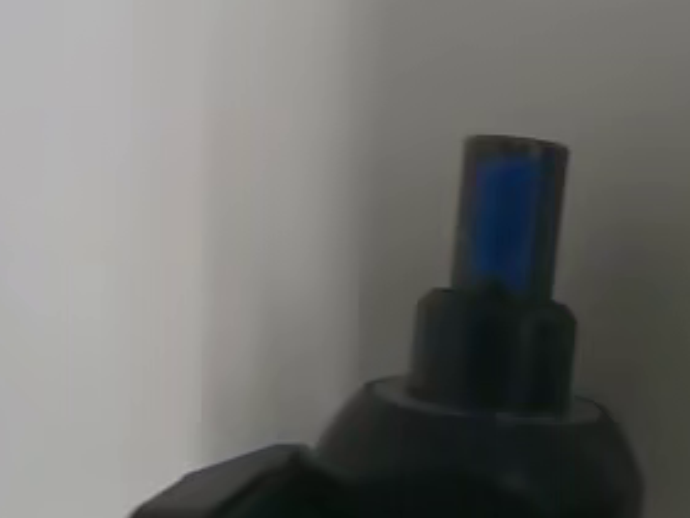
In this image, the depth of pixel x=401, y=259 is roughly 11.0 cm.
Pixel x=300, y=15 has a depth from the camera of 11.5 cm.
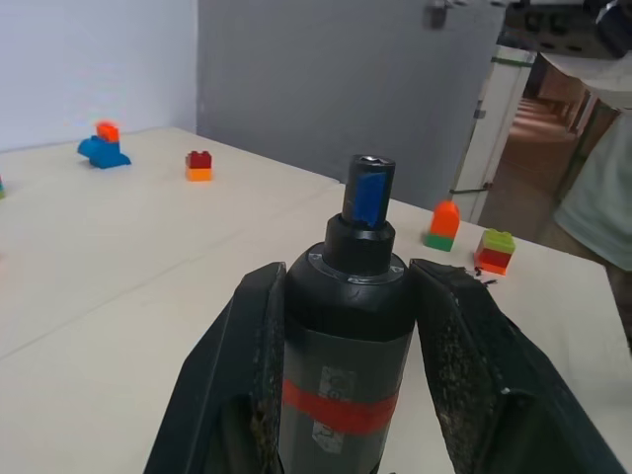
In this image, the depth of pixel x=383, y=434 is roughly 10.5 cm.
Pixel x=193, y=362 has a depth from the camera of 6.6 cm.
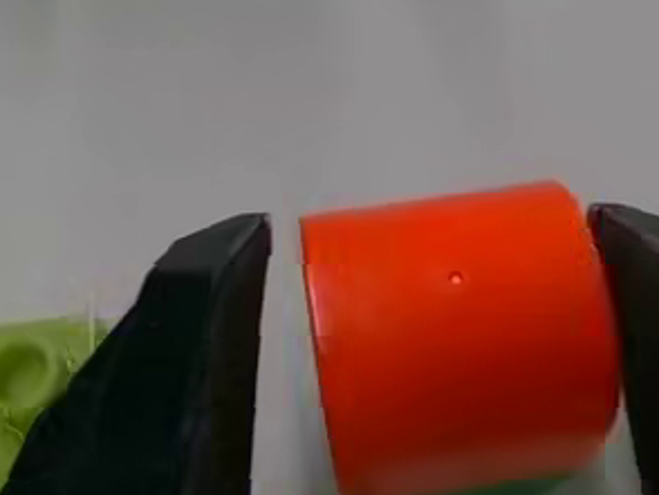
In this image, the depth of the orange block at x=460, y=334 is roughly 9.3 cm.
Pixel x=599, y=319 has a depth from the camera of 9.3 cm.
